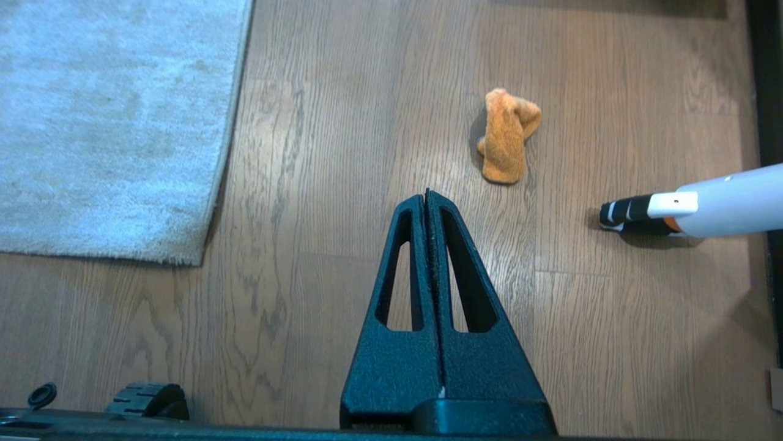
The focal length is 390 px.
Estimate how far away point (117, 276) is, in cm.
61.8
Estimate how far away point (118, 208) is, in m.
0.621
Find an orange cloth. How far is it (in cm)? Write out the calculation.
Location: (512, 112)
Endpoints: (500, 182), (515, 97)
Size in the image = √((515 - 500)² + (182 - 97)²) = 86 px
True size ≈ 13.2 cm
Depth = focal length · true size / size in the image = 390 · 13.2 / 86 = 59.9 cm
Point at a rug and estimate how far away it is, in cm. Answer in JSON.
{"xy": [120, 68], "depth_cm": 67.6}
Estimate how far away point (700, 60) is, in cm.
70.6
